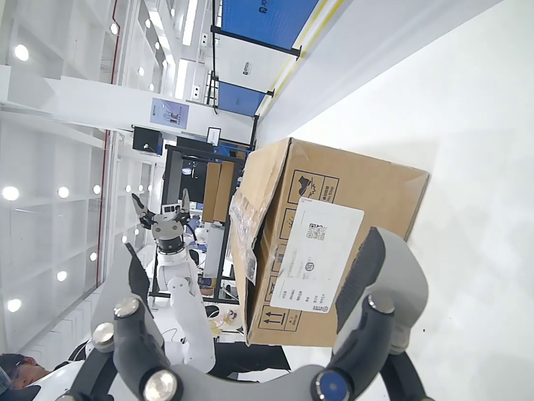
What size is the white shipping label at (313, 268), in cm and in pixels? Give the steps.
Real size ~ 12.6 cm
Edge pixels: (301, 310), (332, 203)
Apparent size = sqrt((332 - 301)**2 + (310 - 203)**2) = 111 px
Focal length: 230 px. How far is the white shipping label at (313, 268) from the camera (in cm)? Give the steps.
Depth = focal length * real size / apparent size = 230 * 12.6 / 111 = 26.1 cm
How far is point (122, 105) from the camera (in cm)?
366.8
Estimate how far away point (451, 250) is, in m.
0.21
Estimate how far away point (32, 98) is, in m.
3.15
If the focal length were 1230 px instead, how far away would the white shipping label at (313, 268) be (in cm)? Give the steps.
Depth = focal length * real size / apparent size = 1230 * 12.6 / 111 = 139.6 cm
